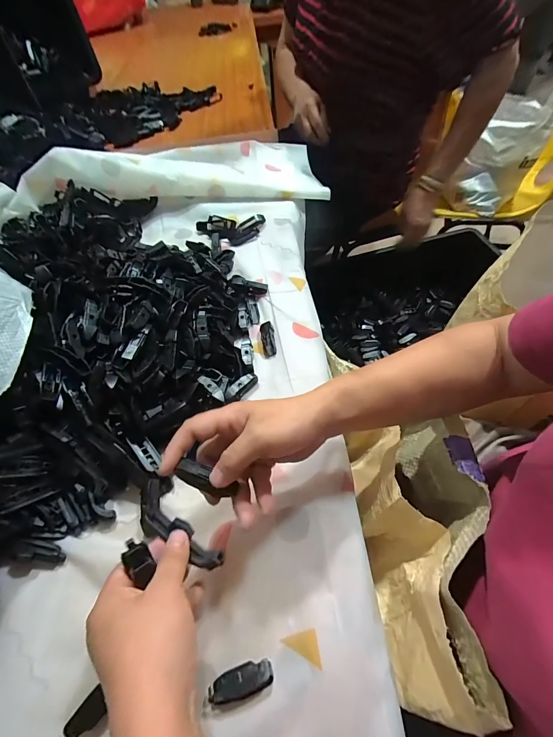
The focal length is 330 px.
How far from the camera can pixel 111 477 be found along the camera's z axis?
13.53 inches

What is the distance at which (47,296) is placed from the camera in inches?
14.52

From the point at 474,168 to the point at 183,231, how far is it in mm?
880

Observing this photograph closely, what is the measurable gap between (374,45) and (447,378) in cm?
73.1

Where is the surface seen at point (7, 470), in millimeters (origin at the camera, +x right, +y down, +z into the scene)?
(-248, 94, 306)

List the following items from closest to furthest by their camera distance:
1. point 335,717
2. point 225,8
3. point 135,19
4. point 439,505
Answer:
point 335,717, point 439,505, point 135,19, point 225,8

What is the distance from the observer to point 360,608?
0.29 m

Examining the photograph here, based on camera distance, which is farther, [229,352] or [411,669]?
[229,352]

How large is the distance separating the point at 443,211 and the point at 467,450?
93.0cm

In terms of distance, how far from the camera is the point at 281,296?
0.49 metres

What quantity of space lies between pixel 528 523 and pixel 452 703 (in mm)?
146

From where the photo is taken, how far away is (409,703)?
0.27 m

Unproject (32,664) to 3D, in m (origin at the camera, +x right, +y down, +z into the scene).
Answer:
(-0.205, 0.249, 0.280)

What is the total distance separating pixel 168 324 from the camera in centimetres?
40.4

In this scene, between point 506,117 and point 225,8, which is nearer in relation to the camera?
point 506,117

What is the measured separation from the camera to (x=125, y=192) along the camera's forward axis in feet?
1.96

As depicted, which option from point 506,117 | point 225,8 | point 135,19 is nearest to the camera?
point 506,117

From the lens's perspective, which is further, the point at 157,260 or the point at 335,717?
the point at 157,260

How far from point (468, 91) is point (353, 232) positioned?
0.38m

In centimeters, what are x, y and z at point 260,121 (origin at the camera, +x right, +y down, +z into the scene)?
(-4.3, -65.2, 87.7)

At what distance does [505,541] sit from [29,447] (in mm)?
413

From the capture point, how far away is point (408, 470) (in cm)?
41.8

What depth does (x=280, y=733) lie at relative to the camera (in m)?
0.25
